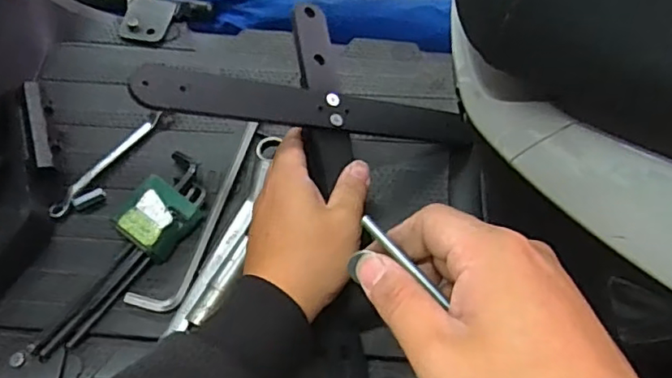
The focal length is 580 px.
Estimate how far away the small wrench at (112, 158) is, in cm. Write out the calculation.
Edge pixels: (50, 217), (159, 111)
Actual size across the view ≈ 13.5 cm
Apparent size = √((159 - 50)² + (217 - 111)²) = 152 px
Depth = focal length · actual size / apparent size = 580 · 13.5 / 152 = 51.5 cm
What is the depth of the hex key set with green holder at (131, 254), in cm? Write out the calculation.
Edge pixels: (198, 163), (28, 352)
Actual size across the view ≈ 20.1 cm
Apparent size = √((198 - 28)² + (352 - 163)²) = 254 px
Depth = focal length · actual size / apparent size = 580 · 20.1 / 254 = 45.9 cm
